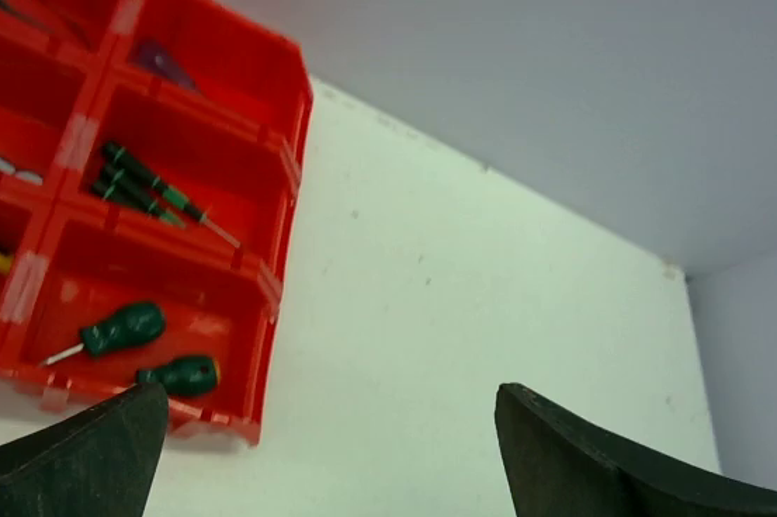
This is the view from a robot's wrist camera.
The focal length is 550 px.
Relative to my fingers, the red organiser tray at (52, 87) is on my left.
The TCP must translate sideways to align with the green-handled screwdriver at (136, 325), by 149 mm left.
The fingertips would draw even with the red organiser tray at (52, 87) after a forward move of 315 mm.
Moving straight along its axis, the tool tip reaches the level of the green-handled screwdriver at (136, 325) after 173 mm.
